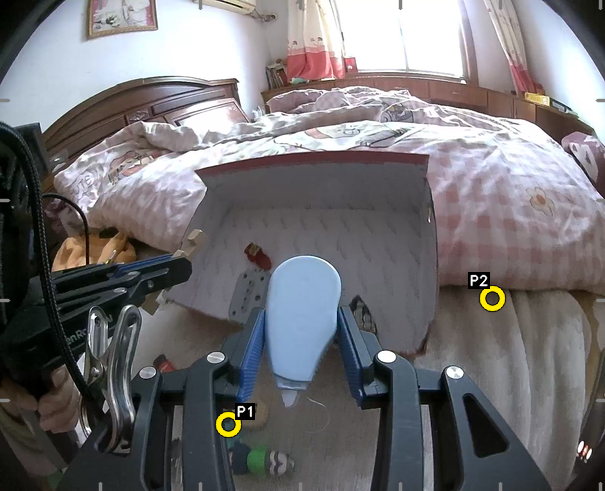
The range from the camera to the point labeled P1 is 155 mm.
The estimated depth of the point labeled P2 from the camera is 193 mm.
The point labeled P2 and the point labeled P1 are 297 mm apart.
